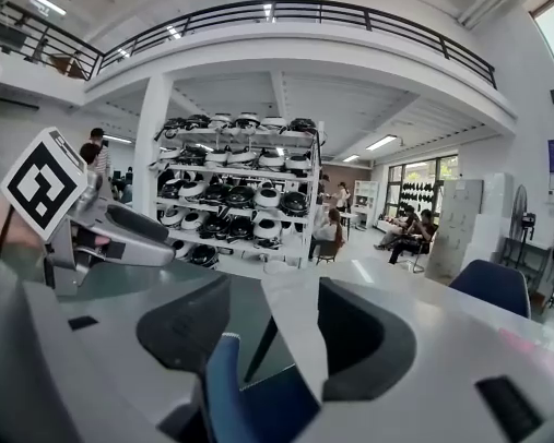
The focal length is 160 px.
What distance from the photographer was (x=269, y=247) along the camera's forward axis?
70.95 inches

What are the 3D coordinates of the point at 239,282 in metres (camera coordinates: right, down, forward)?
(-0.408, 0.678, 1.786)

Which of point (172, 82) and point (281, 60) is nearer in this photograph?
point (281, 60)

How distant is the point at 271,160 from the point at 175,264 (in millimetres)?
1713

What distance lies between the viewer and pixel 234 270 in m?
2.37

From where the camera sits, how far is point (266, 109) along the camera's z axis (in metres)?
3.05

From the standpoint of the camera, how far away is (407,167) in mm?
4723

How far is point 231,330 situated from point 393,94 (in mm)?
3597

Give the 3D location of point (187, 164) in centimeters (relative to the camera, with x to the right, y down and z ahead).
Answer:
(-108.2, -66.3, 174.7)

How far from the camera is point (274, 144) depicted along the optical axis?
2061mm

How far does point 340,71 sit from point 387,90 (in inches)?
43.72

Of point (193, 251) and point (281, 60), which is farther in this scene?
point (193, 251)

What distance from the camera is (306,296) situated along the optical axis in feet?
1.66

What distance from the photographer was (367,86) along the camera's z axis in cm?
178.8

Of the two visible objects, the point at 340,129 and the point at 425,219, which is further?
the point at 340,129

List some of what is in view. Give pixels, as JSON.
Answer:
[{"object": "blue backrest", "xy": [244, 402]}]

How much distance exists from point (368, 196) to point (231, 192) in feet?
20.22

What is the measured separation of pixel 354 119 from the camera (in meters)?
2.94
